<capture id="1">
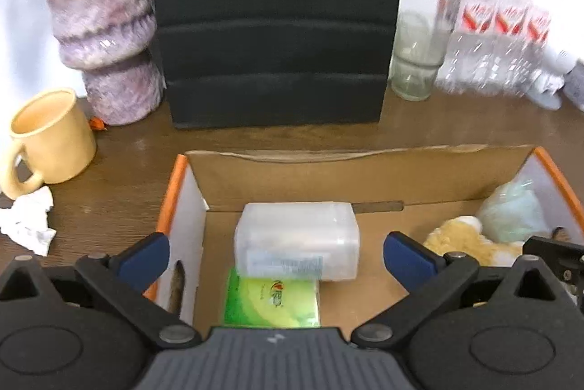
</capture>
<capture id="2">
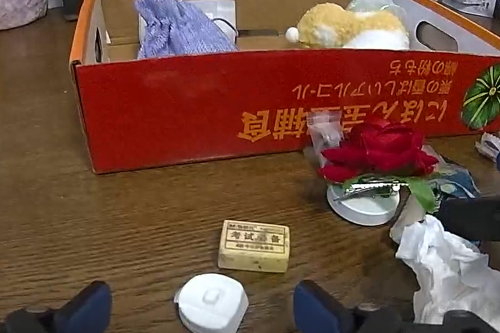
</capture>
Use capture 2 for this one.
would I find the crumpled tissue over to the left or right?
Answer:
right
